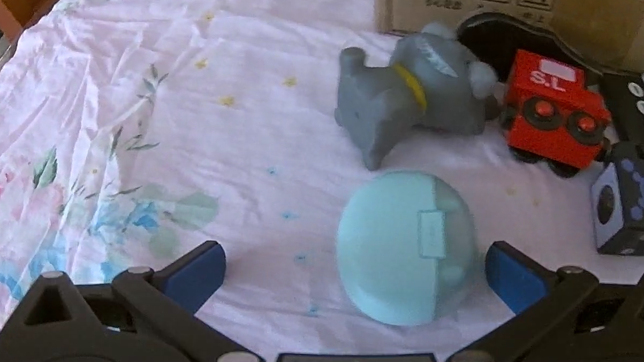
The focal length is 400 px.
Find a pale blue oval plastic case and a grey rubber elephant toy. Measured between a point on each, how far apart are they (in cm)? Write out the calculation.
Pale blue oval plastic case: at (409, 258), depth ≈ 12.4 cm
Grey rubber elephant toy: at (436, 84), depth ≈ 15.7 cm
Gap across the image ≈ 6.3 cm
Depth gap = 15.7 - 12.4 = 3.3 cm
Distance = √(gap across the image² + depth gap²) = √(6.3² + 3.3²) = 7.1 cm
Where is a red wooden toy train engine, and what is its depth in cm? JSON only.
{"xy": [554, 121], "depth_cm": 15.3}
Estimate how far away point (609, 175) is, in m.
0.147
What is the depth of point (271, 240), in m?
0.155
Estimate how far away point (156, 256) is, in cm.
14.7
